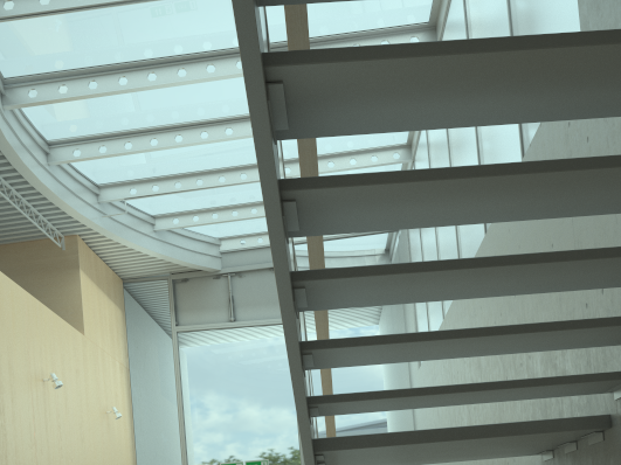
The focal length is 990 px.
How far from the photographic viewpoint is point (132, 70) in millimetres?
10942

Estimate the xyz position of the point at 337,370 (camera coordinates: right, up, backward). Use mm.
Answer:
(443, -2313, -16836)

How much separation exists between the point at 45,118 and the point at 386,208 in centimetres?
912

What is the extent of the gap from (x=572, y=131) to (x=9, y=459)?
7.00 m

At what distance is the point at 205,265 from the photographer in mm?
16995

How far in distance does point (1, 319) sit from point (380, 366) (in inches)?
305

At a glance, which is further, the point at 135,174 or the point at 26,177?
the point at 135,174

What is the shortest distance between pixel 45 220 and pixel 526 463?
849cm

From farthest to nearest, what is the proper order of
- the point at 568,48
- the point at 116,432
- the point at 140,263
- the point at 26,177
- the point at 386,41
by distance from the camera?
the point at 140,263 → the point at 116,432 → the point at 26,177 → the point at 386,41 → the point at 568,48

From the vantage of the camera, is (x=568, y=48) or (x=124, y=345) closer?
(x=568, y=48)

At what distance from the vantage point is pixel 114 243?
15.3m

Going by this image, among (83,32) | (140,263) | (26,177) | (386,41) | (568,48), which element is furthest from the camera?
(140,263)

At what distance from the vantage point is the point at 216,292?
1733cm

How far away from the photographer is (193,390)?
55.1ft

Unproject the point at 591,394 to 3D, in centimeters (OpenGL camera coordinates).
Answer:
(140, -79, -487)

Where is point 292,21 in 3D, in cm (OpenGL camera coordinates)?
(-5, 71, -380)

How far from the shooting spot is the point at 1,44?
10.2m

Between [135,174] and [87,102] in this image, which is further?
[135,174]

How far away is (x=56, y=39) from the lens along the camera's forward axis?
10189 millimetres

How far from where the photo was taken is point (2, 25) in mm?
9815

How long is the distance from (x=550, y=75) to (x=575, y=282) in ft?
4.02

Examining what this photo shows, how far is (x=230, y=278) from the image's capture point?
17398 millimetres

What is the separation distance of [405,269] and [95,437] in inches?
438
